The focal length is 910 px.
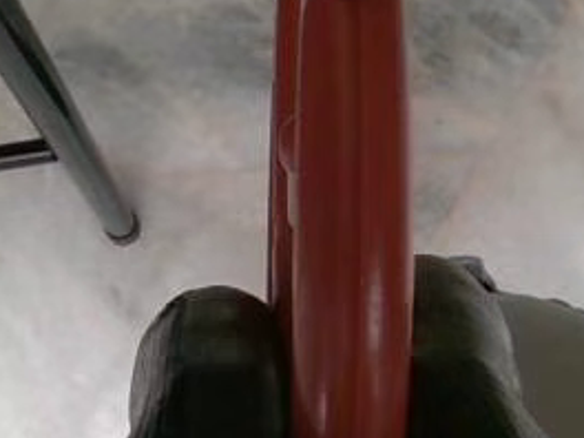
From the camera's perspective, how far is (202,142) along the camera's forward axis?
63.4 cm

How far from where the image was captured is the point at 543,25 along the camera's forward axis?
0.637 m

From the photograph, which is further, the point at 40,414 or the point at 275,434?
the point at 40,414

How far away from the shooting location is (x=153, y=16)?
0.631 meters

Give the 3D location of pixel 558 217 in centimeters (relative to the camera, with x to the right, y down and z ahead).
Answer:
(18.6, 0.0, 63.9)

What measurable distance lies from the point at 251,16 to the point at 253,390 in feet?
1.935

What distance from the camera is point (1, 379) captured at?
63.1 cm

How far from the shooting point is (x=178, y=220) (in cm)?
63.4

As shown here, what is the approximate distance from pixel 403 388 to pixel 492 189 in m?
0.590

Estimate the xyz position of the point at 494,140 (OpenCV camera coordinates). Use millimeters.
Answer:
(140, -54, 637)

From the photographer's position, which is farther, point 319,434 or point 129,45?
point 129,45

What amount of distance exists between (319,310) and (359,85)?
0.016m

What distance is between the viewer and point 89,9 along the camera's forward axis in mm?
629

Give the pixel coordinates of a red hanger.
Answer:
[348,69]

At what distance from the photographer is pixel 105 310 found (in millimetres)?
633

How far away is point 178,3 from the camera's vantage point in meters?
0.632

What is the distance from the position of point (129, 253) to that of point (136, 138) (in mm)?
81
